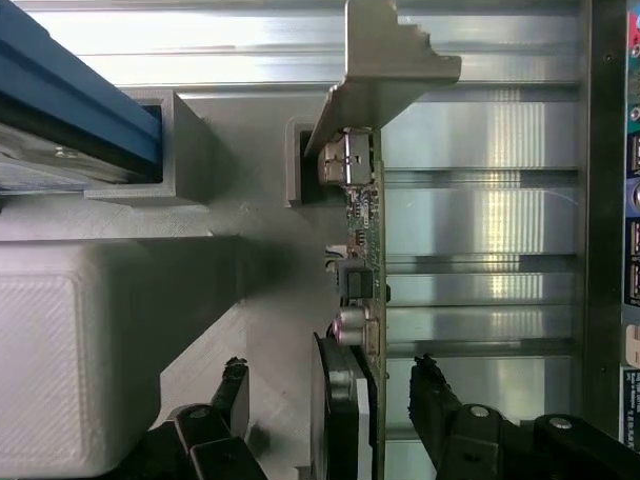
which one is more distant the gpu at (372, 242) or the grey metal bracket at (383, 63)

The gpu.

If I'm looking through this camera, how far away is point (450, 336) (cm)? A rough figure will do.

19 cm.

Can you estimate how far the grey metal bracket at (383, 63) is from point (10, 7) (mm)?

70 mm.

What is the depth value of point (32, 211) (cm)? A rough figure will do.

18 cm.

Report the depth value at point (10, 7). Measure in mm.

76 mm.

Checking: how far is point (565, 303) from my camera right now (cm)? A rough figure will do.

19 cm.

